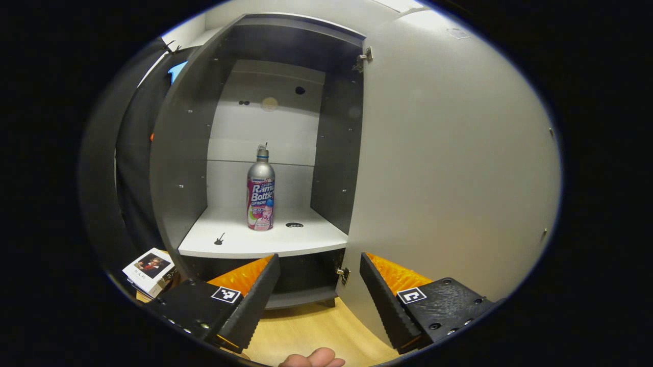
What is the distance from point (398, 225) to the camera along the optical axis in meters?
0.213

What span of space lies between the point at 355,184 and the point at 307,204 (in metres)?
0.281

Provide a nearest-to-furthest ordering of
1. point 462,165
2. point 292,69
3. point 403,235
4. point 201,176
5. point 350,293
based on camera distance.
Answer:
point 462,165
point 403,235
point 350,293
point 201,176
point 292,69

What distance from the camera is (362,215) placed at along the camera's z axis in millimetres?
286

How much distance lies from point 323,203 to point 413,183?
29.9 cm

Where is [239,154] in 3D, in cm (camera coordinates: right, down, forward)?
(-25.4, -10.3, 43.7)

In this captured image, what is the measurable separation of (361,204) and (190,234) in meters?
0.357

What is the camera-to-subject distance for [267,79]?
434 mm

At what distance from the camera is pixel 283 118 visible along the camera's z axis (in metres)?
0.484

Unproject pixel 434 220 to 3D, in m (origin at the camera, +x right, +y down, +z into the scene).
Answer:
(0.136, 0.051, 0.161)

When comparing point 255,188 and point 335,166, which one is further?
point 335,166

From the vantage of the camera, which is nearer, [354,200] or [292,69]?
[354,200]

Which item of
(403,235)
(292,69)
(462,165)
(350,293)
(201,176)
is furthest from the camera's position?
(292,69)

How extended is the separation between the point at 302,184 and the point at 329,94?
0.355m

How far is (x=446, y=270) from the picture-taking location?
12.8cm

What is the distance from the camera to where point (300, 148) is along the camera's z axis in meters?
0.522

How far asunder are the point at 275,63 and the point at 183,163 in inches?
20.19

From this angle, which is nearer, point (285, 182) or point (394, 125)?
point (394, 125)

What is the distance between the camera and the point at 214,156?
403 mm

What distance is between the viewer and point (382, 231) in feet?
0.784

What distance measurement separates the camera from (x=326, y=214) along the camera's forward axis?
440mm

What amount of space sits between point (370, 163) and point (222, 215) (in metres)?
0.394

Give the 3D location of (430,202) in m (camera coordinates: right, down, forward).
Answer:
(0.133, 0.026, 0.170)
